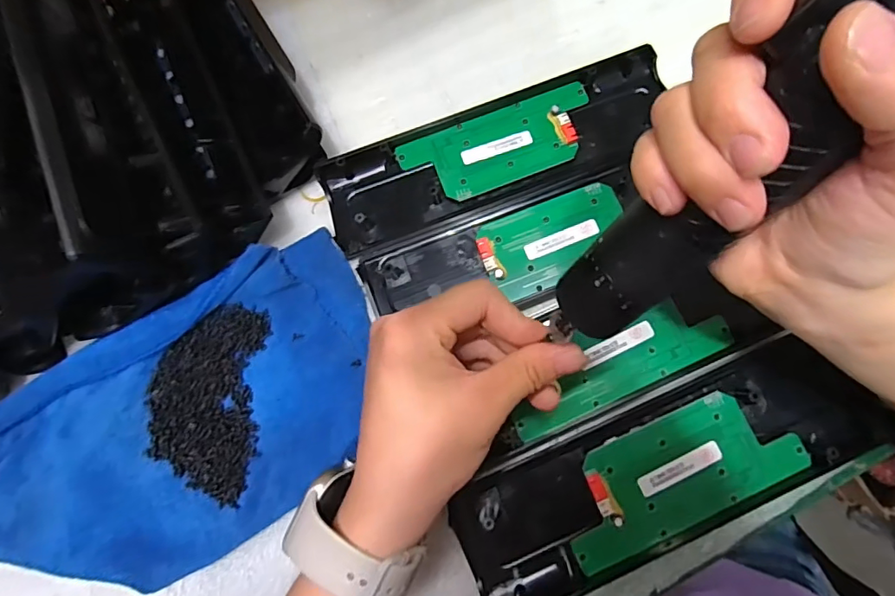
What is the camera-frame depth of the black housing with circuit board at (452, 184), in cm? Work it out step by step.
Opposite edges: (329, 208), (664, 85)
Physical size parallel to the image plane ≈ 24.4 cm
Apparent size = √((664 - 329)² + (208 - 85)²) = 357 px
Focal length ≈ 510 px
Depth = focal length · physical size / apparent size = 510 · 24.4 / 357 = 34.9 cm
